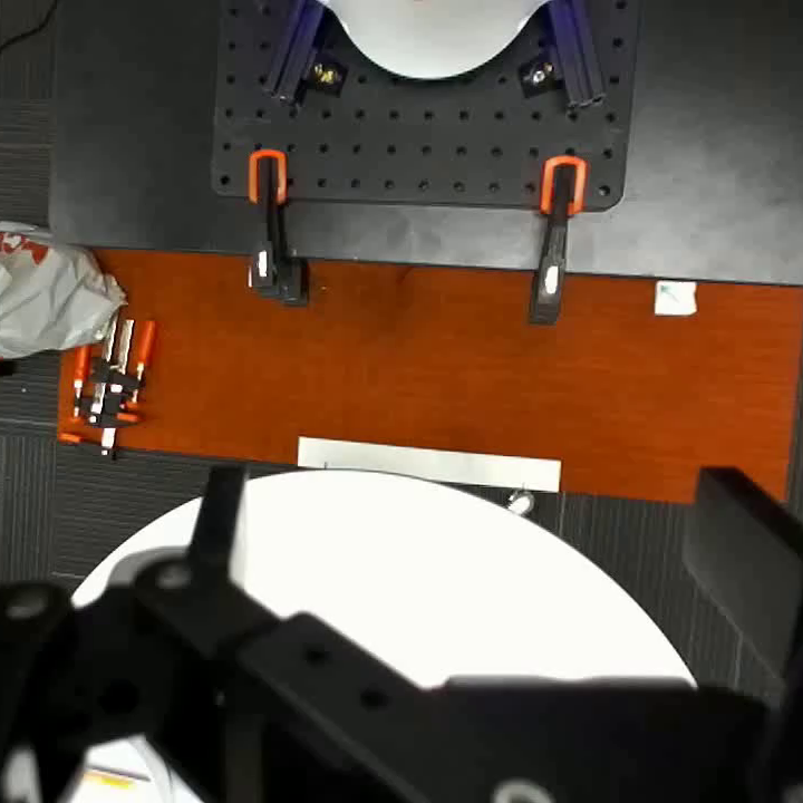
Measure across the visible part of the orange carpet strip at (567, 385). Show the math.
True span ≈ 111.1 cm
Endpoints: (149, 362), (797, 399)
Span in pixels = sqrt((797 - 149)^2 + (399 - 362)^2) = 649 px
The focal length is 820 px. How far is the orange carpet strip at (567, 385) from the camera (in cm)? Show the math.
Depth = focal length * true span / span in pixels = 820 * 111.1 / 649 = 140.4 cm
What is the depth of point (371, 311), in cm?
143.7
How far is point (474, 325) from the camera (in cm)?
140.0
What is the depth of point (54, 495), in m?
1.59
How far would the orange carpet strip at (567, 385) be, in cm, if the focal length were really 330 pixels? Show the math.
Depth = focal length * true span / span in pixels = 330 * 111.1 / 649 = 56.5 cm
